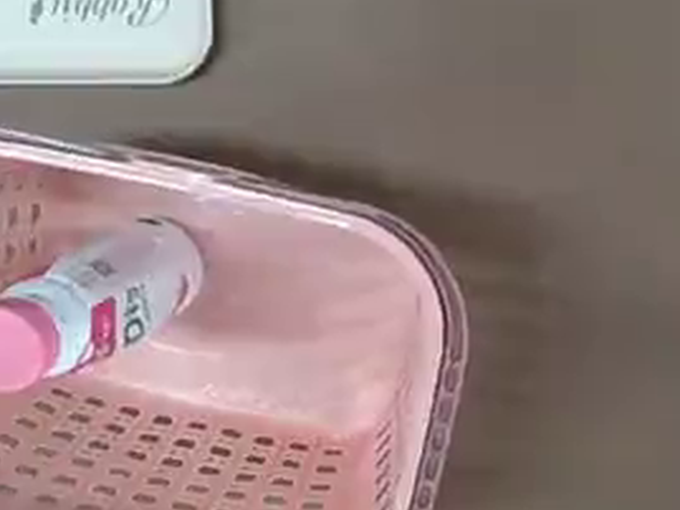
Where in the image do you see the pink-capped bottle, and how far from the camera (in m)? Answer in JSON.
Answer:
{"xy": [92, 304], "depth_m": 0.480}

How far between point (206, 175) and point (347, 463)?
0.729 feet

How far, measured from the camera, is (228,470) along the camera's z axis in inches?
23.08

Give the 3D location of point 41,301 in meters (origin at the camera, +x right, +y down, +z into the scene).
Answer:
(-0.131, 0.021, 0.456)

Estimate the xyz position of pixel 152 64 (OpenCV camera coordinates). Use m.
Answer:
(-0.113, -0.117, 0.620)

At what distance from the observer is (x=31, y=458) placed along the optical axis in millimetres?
563

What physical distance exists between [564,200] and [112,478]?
12.22 inches

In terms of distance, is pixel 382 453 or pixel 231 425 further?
pixel 231 425

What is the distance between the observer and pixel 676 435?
614mm

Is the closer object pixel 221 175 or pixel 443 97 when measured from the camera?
pixel 221 175

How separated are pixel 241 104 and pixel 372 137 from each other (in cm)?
8.4

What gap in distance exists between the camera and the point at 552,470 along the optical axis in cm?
63.0

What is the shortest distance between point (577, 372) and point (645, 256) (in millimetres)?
86

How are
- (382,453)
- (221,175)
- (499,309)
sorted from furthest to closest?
1. (499,309)
2. (382,453)
3. (221,175)

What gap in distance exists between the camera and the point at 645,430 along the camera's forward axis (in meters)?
0.62

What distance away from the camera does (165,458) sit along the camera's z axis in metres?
0.59

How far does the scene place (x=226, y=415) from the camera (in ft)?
2.10

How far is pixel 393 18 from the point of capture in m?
0.60
